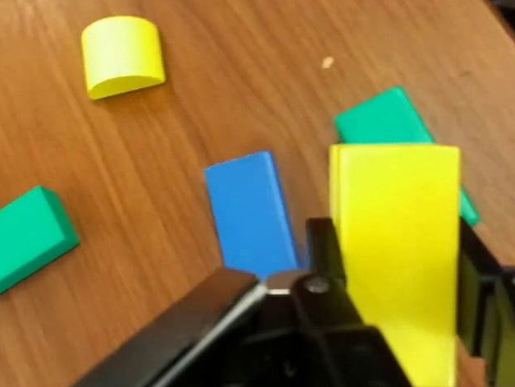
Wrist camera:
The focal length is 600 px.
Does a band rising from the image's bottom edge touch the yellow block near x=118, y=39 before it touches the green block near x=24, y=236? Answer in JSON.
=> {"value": "no"}
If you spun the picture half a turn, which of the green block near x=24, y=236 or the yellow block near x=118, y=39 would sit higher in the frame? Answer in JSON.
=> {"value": "the green block"}
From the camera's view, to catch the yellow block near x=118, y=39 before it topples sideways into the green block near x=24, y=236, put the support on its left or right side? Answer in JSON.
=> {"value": "left"}
